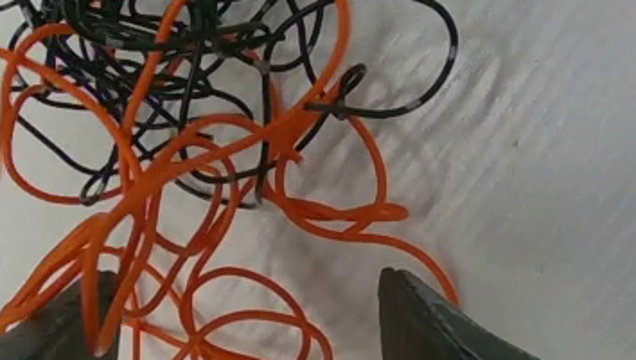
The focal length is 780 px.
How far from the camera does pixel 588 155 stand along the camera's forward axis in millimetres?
154

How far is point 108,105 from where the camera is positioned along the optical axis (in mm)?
171

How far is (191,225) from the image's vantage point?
18.7 centimetres

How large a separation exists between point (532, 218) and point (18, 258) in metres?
0.141

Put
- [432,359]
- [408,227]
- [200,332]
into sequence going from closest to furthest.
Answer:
[432,359]
[408,227]
[200,332]

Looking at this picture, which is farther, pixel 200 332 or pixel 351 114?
pixel 200 332

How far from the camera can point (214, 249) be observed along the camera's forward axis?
18.7 centimetres

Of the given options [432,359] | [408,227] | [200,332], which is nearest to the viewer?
[432,359]

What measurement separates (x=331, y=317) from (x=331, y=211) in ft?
0.079

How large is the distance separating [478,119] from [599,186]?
0.026m

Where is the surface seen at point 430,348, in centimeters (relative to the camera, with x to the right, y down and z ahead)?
(1.5, 2.3, 10.7)

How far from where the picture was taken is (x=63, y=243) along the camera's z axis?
19.9 cm

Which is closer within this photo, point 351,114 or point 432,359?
point 432,359

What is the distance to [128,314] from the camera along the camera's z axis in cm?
19.6

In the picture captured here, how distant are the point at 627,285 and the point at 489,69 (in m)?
0.049

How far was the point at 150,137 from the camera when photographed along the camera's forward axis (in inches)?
6.95

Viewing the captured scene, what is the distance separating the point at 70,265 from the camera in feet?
0.654

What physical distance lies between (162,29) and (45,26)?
2.8 cm

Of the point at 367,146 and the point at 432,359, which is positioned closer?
the point at 432,359

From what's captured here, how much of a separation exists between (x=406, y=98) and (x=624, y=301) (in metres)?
0.059

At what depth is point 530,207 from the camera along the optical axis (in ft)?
0.518

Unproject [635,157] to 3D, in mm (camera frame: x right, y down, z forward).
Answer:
(59, -4, 150)

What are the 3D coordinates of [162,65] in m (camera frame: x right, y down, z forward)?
(-0.033, -0.024, 0.163)
